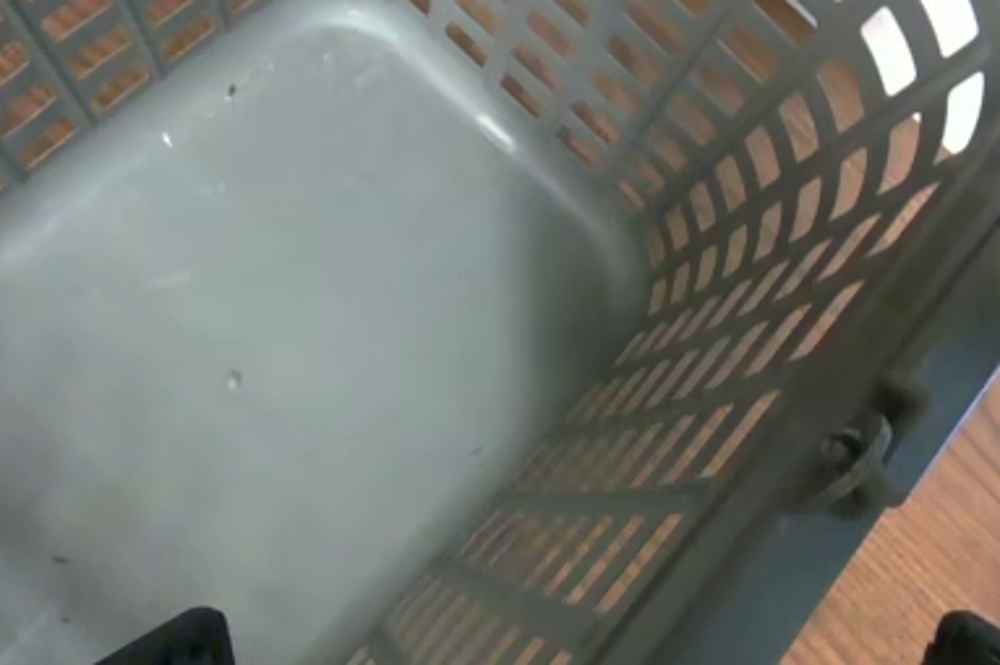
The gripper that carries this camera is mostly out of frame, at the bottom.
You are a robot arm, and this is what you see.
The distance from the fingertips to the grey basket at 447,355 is 0.300 metres.
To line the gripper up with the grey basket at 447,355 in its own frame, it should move 0.058 metres left and 0.097 metres down.
